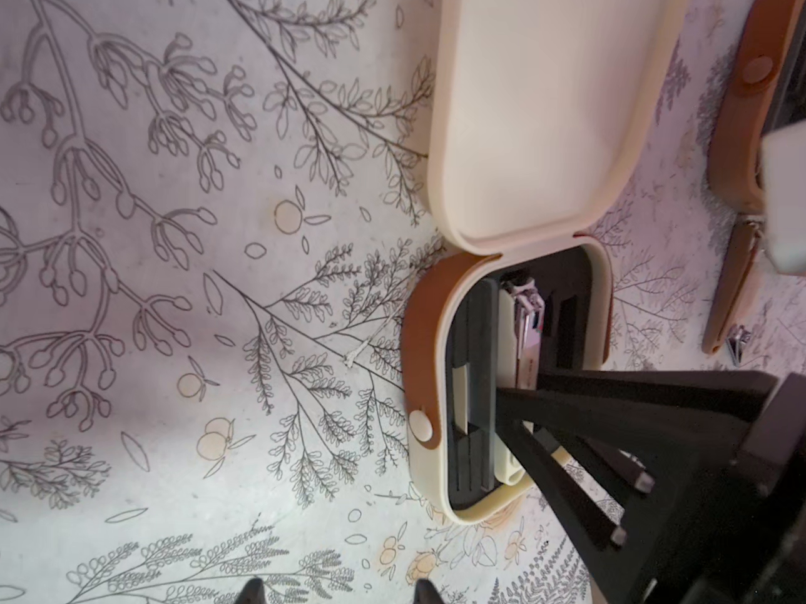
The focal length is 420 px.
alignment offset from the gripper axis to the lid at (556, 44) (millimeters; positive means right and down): (+71, -112)
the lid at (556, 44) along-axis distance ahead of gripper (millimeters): 108
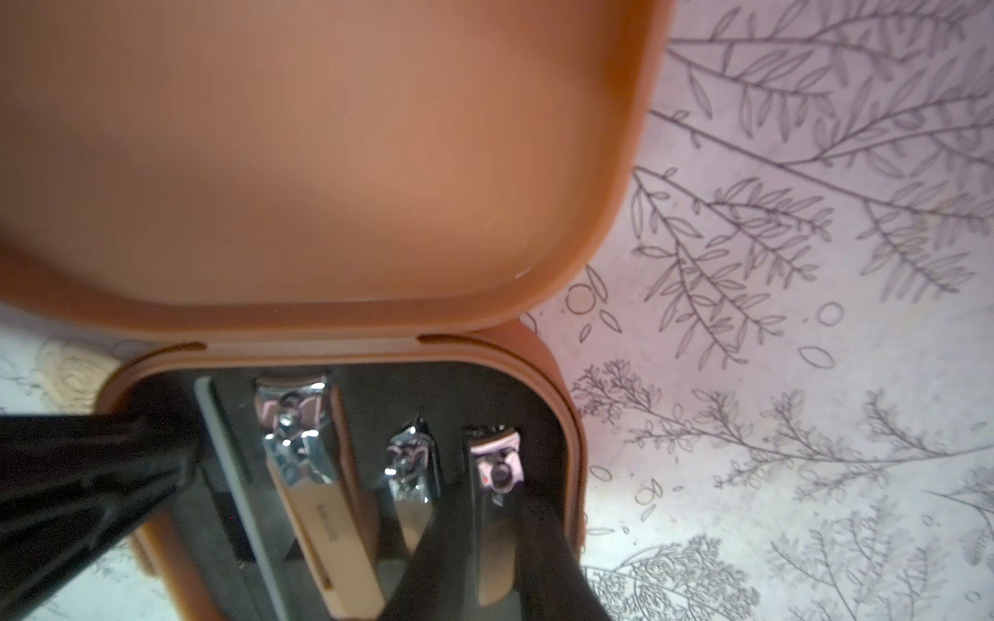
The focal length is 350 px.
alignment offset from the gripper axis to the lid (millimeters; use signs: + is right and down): (-30, -80)
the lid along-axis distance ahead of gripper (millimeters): 11
